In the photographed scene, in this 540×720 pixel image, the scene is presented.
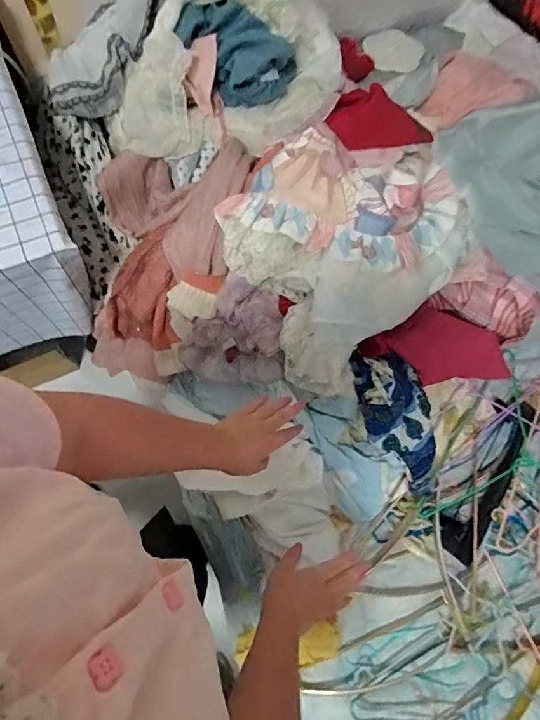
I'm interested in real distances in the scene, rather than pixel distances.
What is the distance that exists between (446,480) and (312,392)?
0.355 meters

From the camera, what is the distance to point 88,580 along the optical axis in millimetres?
229

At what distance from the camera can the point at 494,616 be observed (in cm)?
79.2

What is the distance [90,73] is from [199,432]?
2.261 feet

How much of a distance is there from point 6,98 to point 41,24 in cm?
22.0

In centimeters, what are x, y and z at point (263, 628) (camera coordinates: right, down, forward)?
(-0.6, 28.7, 48.2)

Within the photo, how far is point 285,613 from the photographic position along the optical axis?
49.5 centimetres

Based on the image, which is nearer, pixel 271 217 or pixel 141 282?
pixel 271 217

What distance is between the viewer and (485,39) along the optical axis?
1.094 m

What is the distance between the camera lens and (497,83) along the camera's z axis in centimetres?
101.6

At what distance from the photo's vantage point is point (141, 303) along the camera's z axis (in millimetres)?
823

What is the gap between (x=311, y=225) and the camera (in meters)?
0.705

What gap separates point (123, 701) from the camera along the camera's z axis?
211 mm

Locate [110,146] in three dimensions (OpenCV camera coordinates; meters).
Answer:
(-0.279, -0.374, 0.790)

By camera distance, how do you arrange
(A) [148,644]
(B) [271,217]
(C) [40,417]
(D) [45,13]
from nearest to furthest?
(A) [148,644] → (C) [40,417] → (B) [271,217] → (D) [45,13]

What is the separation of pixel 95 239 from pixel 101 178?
0.114 m

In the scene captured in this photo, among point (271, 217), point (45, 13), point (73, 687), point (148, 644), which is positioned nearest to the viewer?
point (73, 687)

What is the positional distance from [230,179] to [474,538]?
2.492 feet

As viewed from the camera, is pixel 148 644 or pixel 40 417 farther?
pixel 40 417

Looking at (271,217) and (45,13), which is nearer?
(271,217)

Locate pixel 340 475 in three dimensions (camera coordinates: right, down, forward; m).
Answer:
(0.116, 0.191, 0.745)

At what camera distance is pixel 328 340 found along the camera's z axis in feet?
2.326

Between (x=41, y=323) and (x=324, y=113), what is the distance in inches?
24.72
